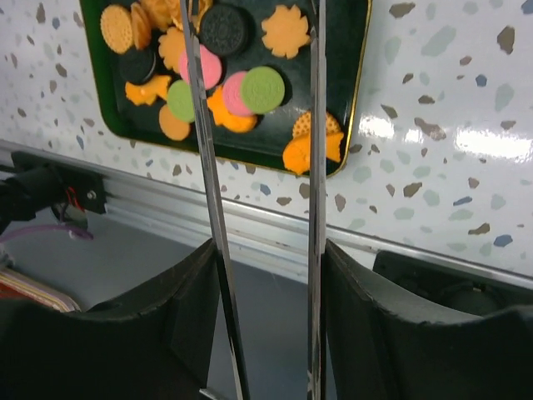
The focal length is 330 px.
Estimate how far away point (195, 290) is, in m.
0.09
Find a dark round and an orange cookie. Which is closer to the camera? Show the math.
Dark round: at (136, 62), depth ≈ 35.3 cm
Orange cookie: at (286, 28), depth ≈ 28.6 cm
Depths: 28.6 < 35.3
Answer: orange cookie
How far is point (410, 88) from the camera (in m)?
0.28
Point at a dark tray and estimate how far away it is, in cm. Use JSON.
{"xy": [260, 147], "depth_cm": 36.6}
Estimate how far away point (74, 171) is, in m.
0.50
